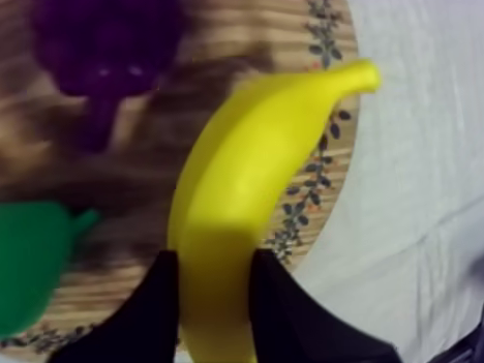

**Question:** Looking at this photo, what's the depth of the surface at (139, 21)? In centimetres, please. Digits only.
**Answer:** 16.6

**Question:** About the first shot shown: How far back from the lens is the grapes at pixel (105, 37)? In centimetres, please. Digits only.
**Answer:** 15.9

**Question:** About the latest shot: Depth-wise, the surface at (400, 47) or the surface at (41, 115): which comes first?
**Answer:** surface at (41, 115)

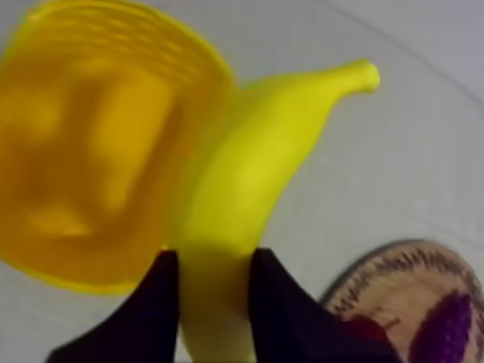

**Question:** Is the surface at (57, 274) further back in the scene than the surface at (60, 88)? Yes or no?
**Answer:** no

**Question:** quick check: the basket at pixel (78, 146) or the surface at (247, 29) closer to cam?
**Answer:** basket at pixel (78, 146)

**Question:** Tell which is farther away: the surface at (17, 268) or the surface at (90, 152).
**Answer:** surface at (90, 152)

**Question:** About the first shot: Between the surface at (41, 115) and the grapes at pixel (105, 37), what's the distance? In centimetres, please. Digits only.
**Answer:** 5.7

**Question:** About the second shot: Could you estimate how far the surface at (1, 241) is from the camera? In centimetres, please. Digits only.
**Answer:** 27.9

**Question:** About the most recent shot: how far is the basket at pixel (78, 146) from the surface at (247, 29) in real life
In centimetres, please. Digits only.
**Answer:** 23.0

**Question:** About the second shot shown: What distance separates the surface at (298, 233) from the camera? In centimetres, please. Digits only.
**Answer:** 43.3

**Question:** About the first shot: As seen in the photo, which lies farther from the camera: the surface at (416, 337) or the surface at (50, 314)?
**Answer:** surface at (416, 337)

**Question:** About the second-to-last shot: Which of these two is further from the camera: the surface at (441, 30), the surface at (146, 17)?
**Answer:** surface at (441, 30)

